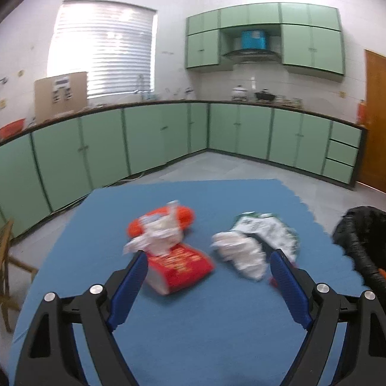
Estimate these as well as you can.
Relative to the camera, the blue foam mat at (197, 321) sits at a depth of 17.2 centimetres.
Relative to the camera, the green-white wrapper at (268, 231) sits at a depth of 25.5 centimetres.
Relative to the camera, the red packet at (179, 267) sits at a depth of 20.9 centimetres.
Relative to the camera, pixel (238, 72) sits at a depth of 228.8 centimetres.
Relative to the camera, the white tissue wad at (239, 255) sits at a depth of 23.0 centimetres.
Relative to the camera, pixel (170, 205) sits at a depth of 24.3 centimetres.
A string stretched from the white tissue wad at (239, 255) to the blue foam mat at (197, 321) would measure 10.4 centimetres.
The distance from the red packet at (179, 267) to pixel (248, 155) is 223.7 centimetres.
